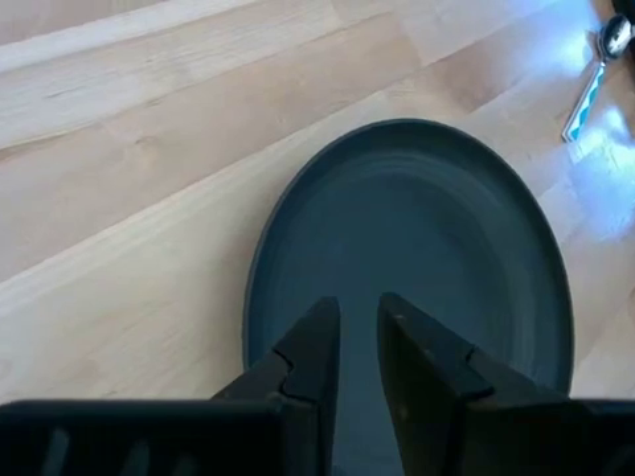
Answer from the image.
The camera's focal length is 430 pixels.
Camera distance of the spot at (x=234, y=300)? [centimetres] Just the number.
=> 23
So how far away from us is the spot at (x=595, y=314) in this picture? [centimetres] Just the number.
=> 39
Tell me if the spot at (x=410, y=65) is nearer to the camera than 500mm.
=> Yes
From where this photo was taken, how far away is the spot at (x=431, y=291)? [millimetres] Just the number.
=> 288
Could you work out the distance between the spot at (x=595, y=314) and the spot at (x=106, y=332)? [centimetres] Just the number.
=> 40
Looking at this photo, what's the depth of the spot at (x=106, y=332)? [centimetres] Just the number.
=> 20
